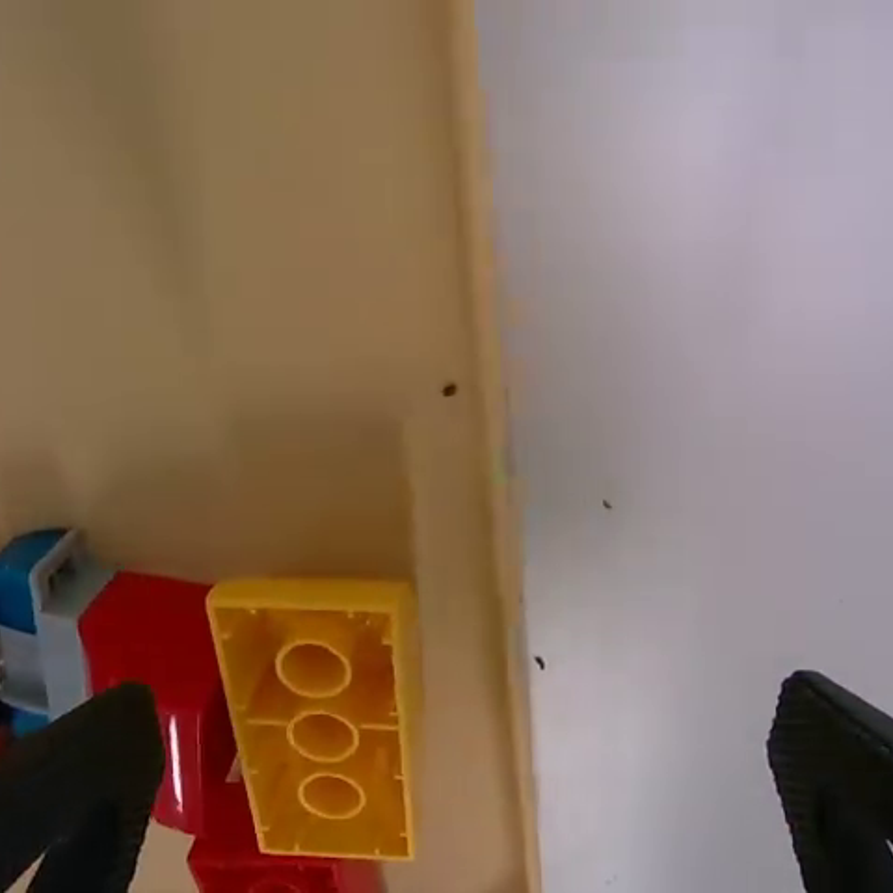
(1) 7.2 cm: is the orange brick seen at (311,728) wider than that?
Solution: No.
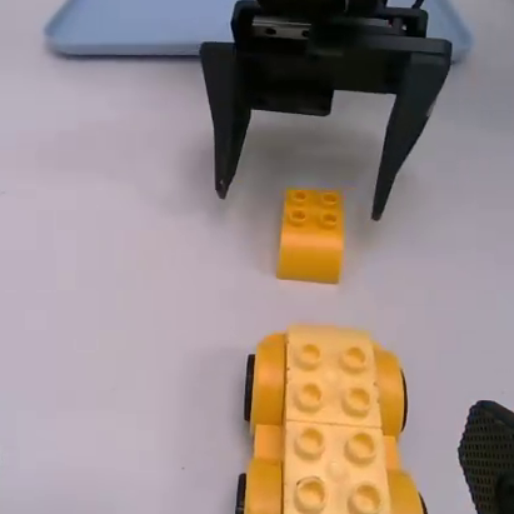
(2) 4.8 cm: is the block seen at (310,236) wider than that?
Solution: No.
